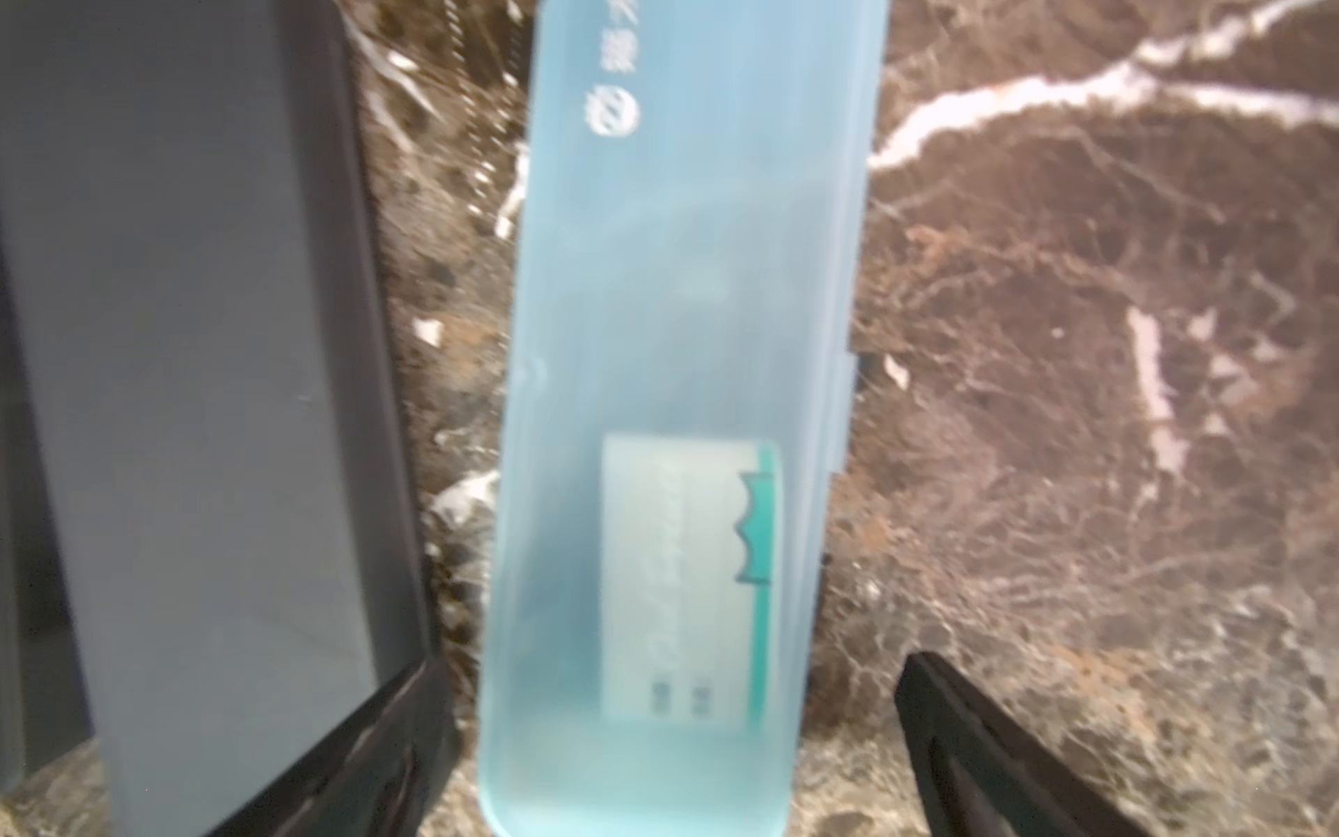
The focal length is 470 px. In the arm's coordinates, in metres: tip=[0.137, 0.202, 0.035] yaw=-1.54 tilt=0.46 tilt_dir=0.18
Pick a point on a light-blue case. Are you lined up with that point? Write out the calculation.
Light-blue case: pixel (662, 695)
Going straight down, the gripper lands at: (670, 658)
Error right in the image ≈ -0.001 m
Error up in the image ≈ -0.008 m
Image right, in the arm's axes = (cos(yaw), sin(yaw)) = (cos(-1.54), sin(-1.54)) = (0.031, -1.000)
Image up, in the arm's axes = (-sin(yaw), cos(yaw)) = (1.000, 0.031)
Move = error right * image right + error up * image up = -0.001 * (0.031, -1.000) + (-0.008) * (1.000, 0.031) = (-0.008, 0.001) m
Goal = tip + move = (0.137, 0.202) + (-0.008, 0.001) = (0.129, 0.203) m
Distance to move = sqrt((-0.008)^2 + 0.001^2) = 0.008 m
Lined up (within 0.02 m)? 0.008 < 0.02, so yes
